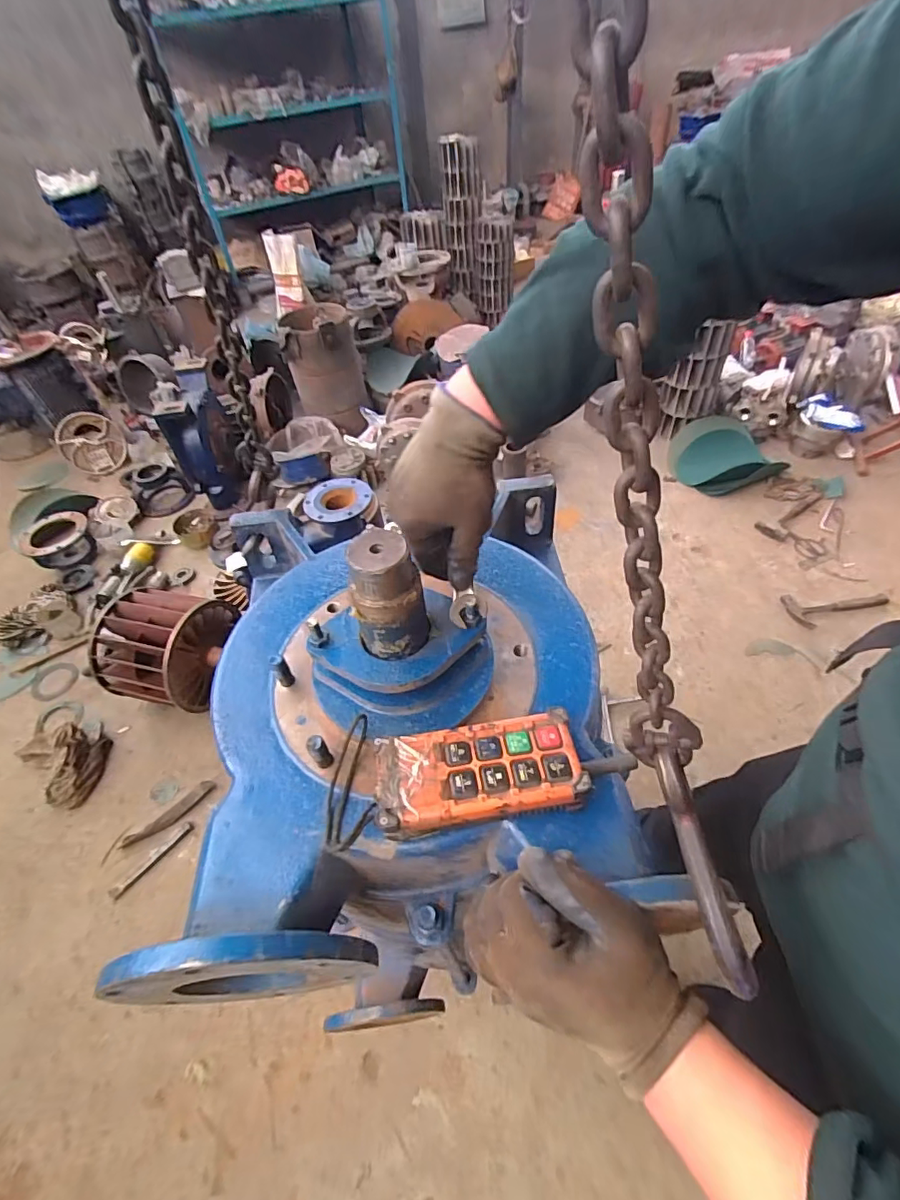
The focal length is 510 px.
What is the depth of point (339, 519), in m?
1.423
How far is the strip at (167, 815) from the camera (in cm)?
141.1
